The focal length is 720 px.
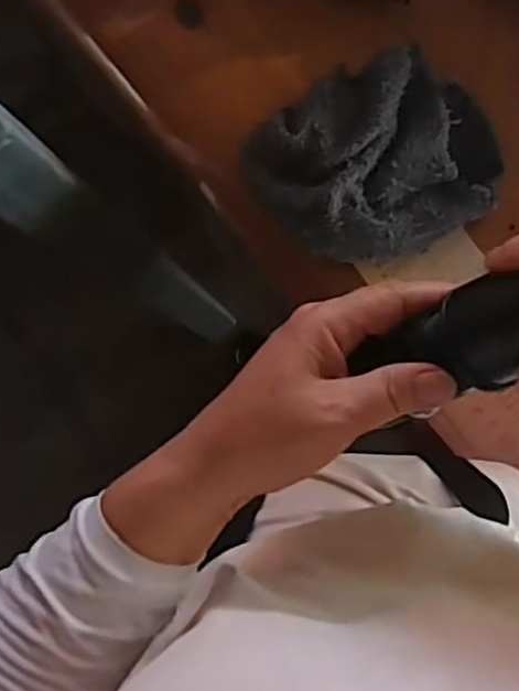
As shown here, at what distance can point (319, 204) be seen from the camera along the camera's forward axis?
53.7 centimetres

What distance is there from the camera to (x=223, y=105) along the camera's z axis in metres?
0.60

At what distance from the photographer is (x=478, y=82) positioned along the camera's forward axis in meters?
0.57

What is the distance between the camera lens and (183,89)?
1.979 feet

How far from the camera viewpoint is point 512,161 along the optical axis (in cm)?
56.4

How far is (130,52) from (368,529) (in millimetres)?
455

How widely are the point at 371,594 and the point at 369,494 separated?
0.350ft

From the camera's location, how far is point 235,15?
23.63 inches

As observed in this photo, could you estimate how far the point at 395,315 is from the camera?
0.31 m

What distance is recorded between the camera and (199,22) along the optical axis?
61.2 cm

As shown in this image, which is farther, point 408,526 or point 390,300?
point 408,526

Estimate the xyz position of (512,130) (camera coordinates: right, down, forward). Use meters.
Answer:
(0.213, -0.181, 0.563)

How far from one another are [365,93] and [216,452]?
341mm

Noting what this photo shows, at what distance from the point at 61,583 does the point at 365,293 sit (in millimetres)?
175

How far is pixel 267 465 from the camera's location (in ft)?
1.01

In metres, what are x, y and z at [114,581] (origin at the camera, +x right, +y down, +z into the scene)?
(-0.058, 0.096, 0.326)

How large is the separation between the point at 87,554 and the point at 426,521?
0.15m

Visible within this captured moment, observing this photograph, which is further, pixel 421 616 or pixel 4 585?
pixel 4 585

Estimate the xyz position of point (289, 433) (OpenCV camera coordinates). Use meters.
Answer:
(0.014, 0.035, 0.303)

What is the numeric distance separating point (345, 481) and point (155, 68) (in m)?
0.38

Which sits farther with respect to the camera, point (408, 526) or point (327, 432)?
point (408, 526)
